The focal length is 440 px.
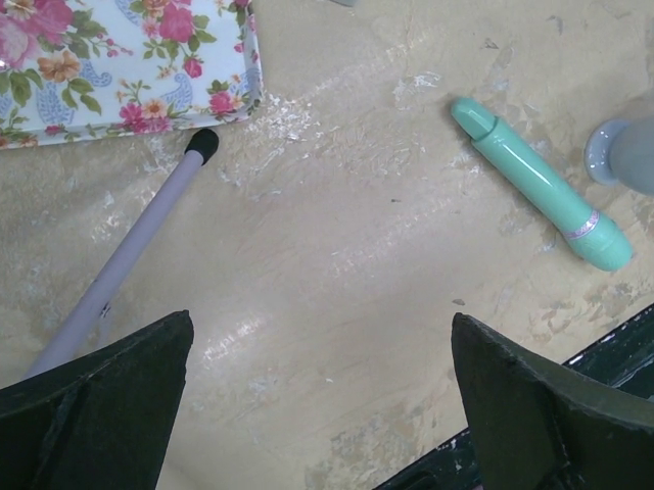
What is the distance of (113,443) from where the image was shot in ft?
0.32

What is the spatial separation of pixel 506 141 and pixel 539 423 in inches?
13.01

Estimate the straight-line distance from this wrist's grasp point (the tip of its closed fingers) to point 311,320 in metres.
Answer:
0.25

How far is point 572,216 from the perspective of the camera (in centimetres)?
39.5

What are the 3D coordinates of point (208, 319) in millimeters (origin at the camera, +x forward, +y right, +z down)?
(377, -100, 63)

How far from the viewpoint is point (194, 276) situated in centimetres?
36.6

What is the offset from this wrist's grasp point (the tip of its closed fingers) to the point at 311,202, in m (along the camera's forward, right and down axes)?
(0.226, -0.011, -0.061)

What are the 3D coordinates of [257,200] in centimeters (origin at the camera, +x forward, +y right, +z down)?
(36.3, -5.7, -3.6)

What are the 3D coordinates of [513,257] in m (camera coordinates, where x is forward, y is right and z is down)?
(0.432, 0.187, 0.013)

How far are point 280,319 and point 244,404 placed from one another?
8.8 cm

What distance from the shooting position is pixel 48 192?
1.079 feet

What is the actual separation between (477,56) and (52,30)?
32.7 cm

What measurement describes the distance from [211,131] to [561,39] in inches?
12.72

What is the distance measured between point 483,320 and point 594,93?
0.24 metres

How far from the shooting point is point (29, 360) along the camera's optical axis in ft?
1.16

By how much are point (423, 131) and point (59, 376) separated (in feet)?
1.13

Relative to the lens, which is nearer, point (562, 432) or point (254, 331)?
point (562, 432)

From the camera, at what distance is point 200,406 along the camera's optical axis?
394 mm

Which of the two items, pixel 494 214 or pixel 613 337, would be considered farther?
pixel 613 337

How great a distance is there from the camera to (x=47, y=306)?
34.6 cm

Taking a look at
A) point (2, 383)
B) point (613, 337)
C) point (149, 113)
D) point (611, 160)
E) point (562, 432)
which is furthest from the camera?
point (613, 337)

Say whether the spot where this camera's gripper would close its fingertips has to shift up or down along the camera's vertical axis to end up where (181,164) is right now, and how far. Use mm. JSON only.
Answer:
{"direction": "up", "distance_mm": 81}

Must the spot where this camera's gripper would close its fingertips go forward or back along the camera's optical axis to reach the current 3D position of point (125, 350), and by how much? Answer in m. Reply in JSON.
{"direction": "back", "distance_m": 0.043}

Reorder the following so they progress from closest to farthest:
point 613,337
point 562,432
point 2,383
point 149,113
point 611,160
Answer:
point 562,432 → point 149,113 → point 2,383 → point 611,160 → point 613,337

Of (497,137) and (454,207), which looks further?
(454,207)

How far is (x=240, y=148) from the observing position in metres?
0.35

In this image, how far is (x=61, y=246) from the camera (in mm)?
339
